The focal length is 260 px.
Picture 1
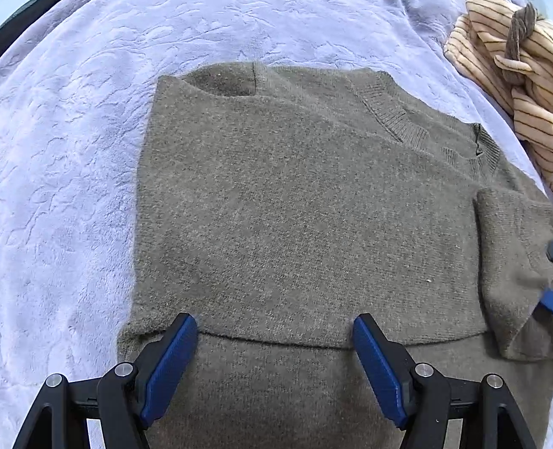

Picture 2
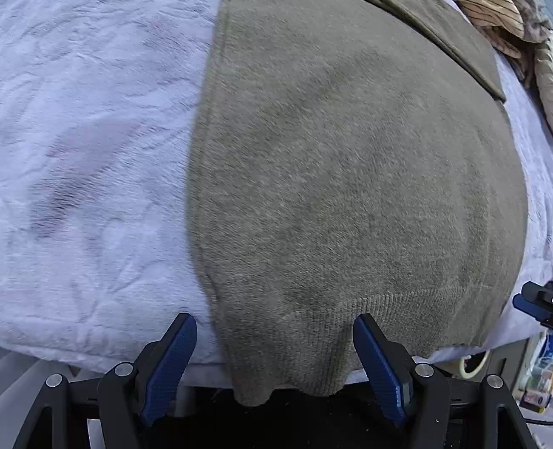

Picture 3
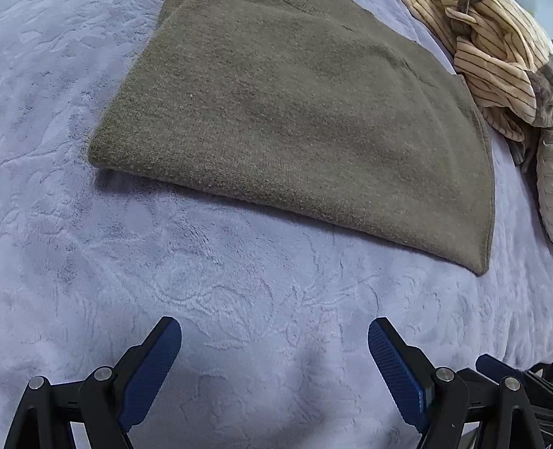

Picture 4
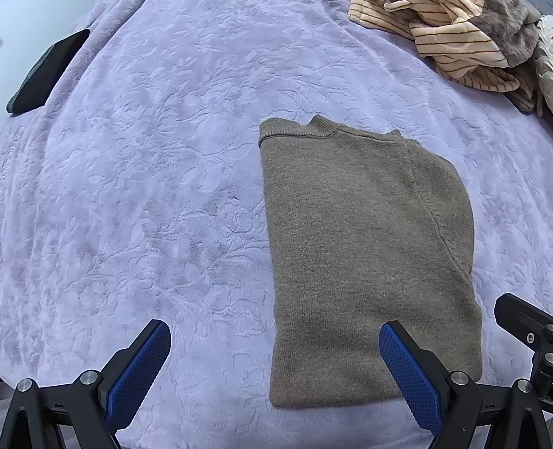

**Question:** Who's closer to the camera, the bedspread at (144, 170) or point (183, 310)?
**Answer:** That's point (183, 310).

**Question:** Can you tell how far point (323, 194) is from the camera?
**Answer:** Around 23.1 centimeters.

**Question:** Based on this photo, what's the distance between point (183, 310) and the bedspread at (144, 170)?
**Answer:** Looks like 18.2 centimeters.

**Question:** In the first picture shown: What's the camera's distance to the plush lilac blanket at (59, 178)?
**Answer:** The camera is 13.6 centimeters from the plush lilac blanket at (59, 178).

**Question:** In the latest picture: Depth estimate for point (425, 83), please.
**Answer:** It's 32.0 centimeters away.

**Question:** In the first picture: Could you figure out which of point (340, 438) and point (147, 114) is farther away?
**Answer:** I'd go with point (147, 114).

